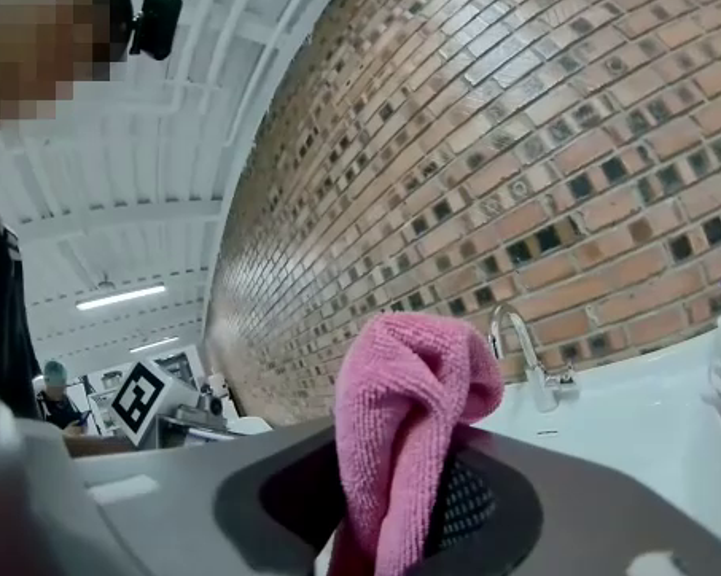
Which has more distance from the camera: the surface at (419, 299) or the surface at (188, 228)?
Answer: My answer is the surface at (188, 228).
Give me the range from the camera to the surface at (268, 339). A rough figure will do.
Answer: Its depth is about 1724 mm.
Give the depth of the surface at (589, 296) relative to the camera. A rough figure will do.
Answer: 357 mm.
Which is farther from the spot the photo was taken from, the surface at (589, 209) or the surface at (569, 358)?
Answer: The surface at (569, 358) is deeper.
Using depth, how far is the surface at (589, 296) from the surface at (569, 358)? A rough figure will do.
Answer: Straight line: 143 mm.
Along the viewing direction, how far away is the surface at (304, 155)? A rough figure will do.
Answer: 991 mm from the camera.
